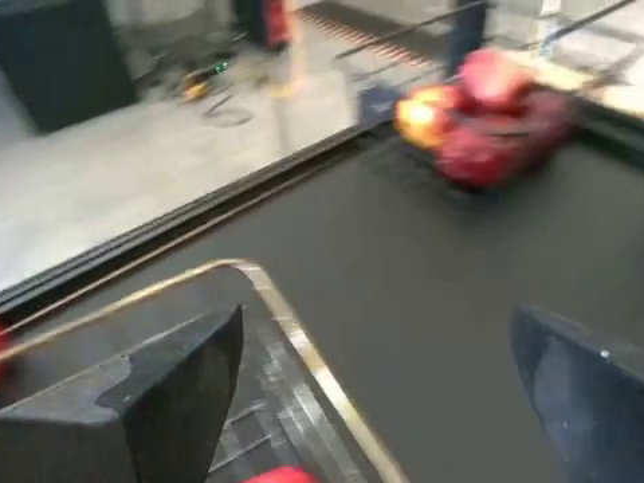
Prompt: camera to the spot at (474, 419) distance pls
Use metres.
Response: ~0.302 metres

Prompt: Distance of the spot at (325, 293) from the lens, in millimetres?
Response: ~394 millimetres

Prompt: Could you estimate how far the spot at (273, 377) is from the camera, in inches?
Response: ~13.3 inches

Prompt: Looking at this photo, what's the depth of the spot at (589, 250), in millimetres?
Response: ~409 millimetres

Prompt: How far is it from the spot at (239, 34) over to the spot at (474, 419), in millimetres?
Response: ~3333 millimetres

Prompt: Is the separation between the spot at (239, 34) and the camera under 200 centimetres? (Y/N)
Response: N

